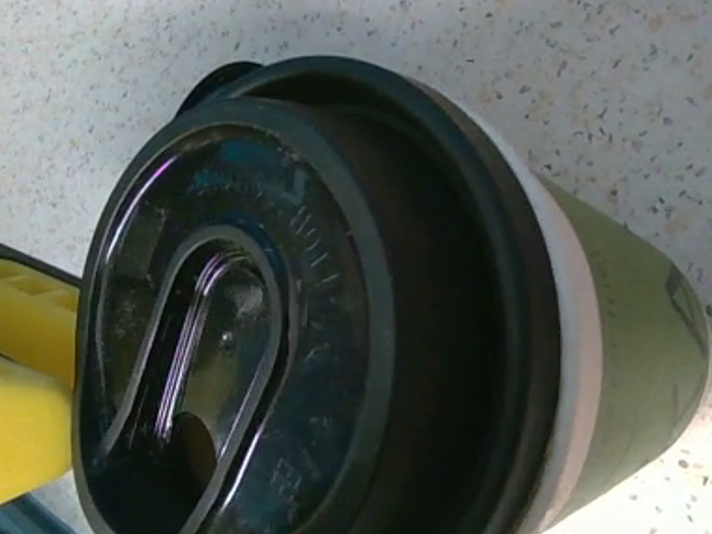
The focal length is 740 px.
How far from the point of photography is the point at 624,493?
192 mm

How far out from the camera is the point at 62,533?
413 millimetres

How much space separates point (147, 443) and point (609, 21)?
0.171 metres

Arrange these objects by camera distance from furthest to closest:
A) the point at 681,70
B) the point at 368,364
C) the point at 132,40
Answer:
the point at 132,40, the point at 681,70, the point at 368,364

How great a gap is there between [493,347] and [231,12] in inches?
11.04

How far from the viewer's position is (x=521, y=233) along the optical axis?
0.300 feet

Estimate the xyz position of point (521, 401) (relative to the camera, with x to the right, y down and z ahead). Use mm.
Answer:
(21, 17, 89)

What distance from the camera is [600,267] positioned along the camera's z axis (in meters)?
0.110

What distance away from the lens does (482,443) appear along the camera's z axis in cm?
9.1

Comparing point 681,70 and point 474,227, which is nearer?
point 474,227

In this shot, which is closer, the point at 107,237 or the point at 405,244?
the point at 405,244

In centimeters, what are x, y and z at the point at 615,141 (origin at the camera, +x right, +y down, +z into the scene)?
(7.3, -3.5, 20.4)

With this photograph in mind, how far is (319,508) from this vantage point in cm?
8.8

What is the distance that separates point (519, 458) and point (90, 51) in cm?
39.6

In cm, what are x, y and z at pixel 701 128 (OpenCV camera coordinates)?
(9.1, -3.7, 18.7)

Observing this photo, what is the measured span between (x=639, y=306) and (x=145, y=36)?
12.80 inches

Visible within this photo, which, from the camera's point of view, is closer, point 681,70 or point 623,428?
point 623,428

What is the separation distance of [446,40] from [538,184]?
16.0cm

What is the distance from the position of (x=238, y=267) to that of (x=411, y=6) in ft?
0.595

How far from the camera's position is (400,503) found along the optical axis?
87 mm

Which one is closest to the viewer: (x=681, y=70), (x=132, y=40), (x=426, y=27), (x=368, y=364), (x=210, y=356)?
(x=368, y=364)

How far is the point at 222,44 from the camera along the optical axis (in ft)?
1.107

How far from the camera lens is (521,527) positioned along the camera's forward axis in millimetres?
93
